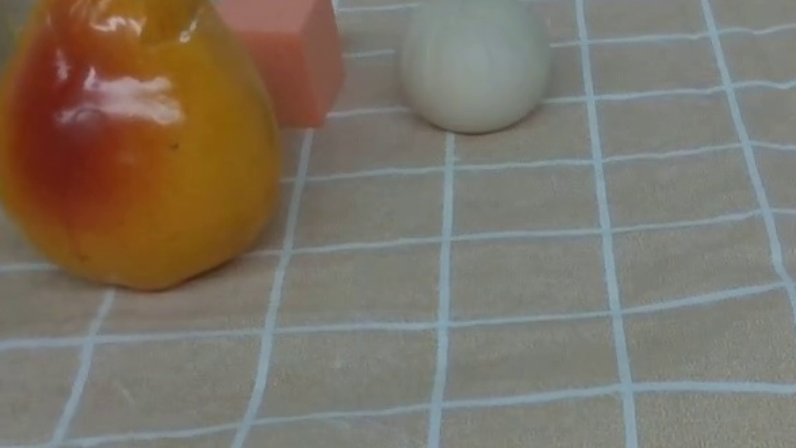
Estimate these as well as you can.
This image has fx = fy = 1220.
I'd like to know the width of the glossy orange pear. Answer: Maybe 7.8 cm.
